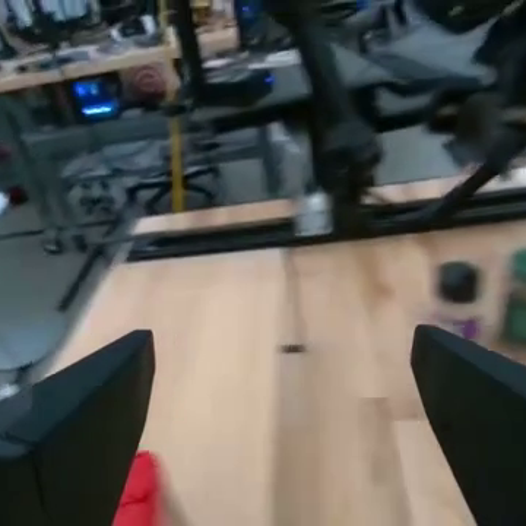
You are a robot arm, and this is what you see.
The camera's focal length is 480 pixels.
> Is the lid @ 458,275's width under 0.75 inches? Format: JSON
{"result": false}
